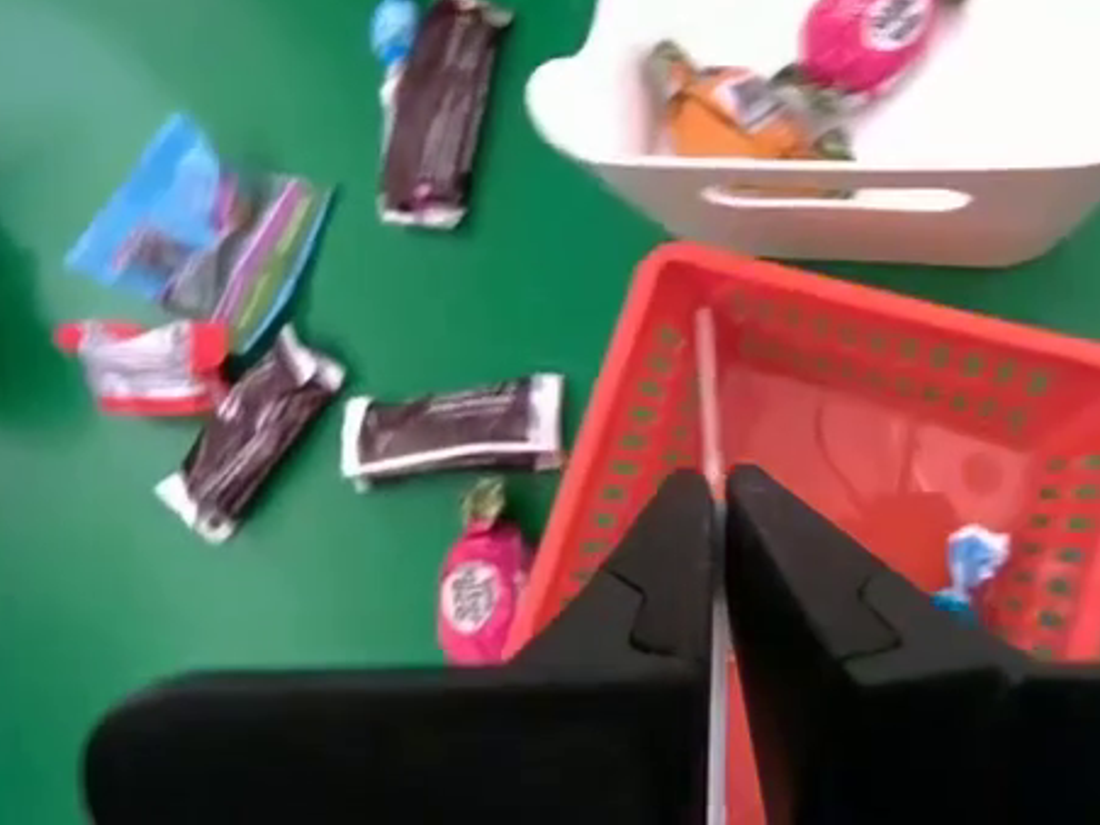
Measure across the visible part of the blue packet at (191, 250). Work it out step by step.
Physical size: about 5.8 cm
Edge pixels: (163, 307), (233, 170)
Size in pixels = sqrt((233 - 163)^2 + (307 - 170)^2) = 154 px
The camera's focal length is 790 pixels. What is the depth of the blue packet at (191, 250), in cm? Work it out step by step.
Distance = focal length * physical size / size in pixels = 790 * 5.8 / 154 = 29.8 cm
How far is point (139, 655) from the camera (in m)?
0.285
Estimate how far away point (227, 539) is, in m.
0.282
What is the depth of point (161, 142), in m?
0.301
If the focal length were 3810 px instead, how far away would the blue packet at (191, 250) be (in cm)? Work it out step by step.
Distance = focal length * physical size / size in pixels = 3810 * 5.8 / 154 = 143.5 cm
